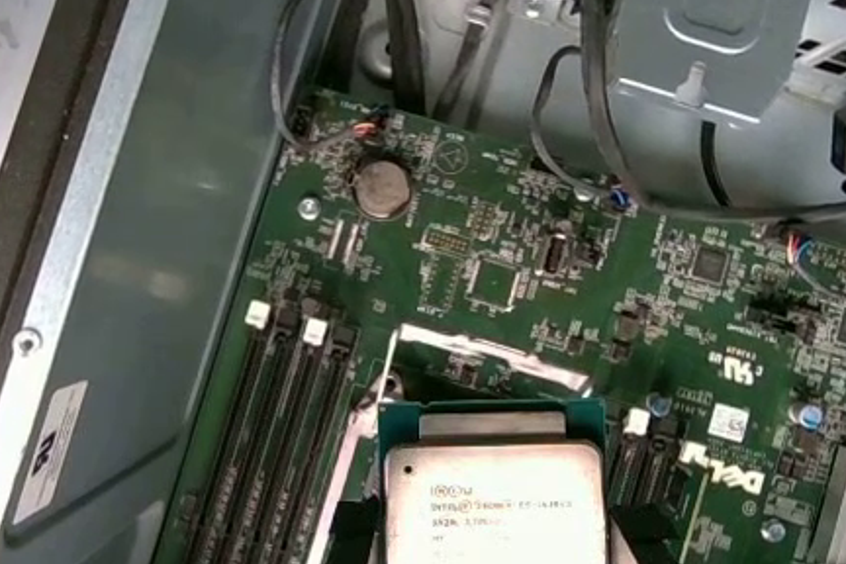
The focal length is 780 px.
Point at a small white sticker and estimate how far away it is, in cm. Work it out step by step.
Position in the image: (67, 400)
Edge pixels: (28, 518), (73, 384)
Size in the image = √((73 − 28)² + (518 − 384)²) = 141 px
Real size ≈ 3.1 cm
Distance from the camera = focal length × real size / size in the image = 780 × 3.1 / 141 = 17.1 cm
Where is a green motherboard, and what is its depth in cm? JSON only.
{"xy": [737, 376], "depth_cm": 28.2}
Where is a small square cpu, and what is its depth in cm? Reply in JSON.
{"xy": [494, 494], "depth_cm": 14.5}
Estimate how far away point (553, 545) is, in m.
0.145
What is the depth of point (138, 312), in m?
0.200
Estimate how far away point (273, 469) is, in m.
0.275
